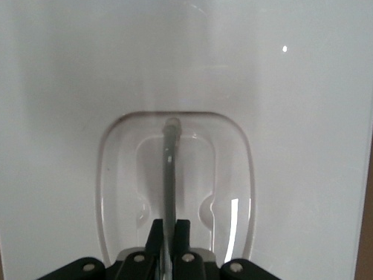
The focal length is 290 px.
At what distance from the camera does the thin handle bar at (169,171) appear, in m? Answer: 0.163 meters
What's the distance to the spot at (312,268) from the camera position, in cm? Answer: 18.2 centimeters
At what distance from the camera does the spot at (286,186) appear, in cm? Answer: 17.2 centimeters
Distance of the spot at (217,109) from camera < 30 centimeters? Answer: yes
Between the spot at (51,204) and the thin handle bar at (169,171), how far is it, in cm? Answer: 7.8 centimeters
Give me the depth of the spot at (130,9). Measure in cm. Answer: 15.3 centimeters
